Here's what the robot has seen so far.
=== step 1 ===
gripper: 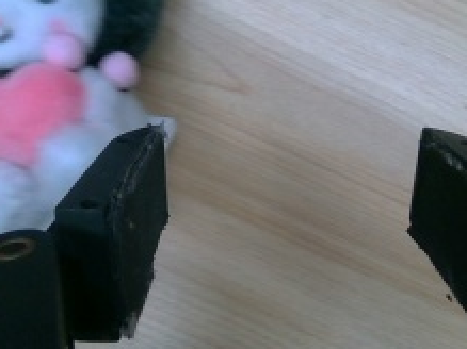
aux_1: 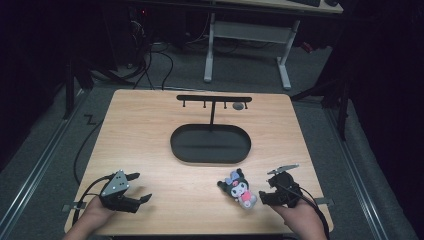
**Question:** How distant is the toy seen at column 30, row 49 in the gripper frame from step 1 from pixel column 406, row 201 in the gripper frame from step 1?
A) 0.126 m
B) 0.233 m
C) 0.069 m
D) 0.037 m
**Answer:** A)

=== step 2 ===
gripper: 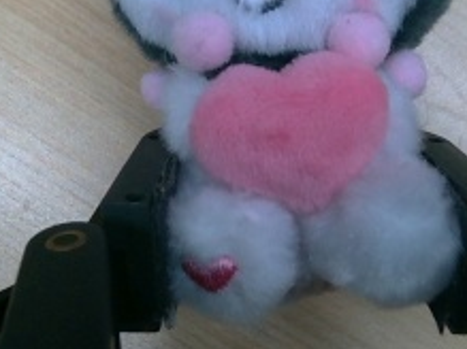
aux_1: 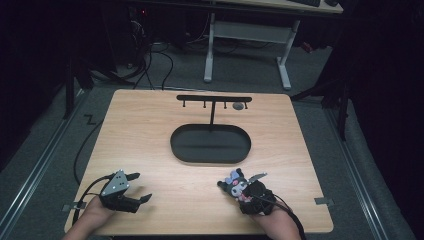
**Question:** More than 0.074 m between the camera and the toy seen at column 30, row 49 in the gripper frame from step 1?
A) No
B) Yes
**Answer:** B)

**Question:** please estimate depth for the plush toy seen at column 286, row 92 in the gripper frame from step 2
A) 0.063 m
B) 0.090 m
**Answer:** A)

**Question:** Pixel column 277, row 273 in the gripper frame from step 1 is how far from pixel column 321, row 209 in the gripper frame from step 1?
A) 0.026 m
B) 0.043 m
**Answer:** A)

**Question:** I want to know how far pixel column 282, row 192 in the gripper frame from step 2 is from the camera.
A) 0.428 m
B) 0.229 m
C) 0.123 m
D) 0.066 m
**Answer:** D)

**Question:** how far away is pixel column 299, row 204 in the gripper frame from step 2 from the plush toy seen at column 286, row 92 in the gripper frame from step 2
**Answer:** 0.016 m

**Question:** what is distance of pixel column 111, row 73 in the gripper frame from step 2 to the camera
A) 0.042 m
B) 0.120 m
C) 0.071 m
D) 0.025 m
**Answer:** B)

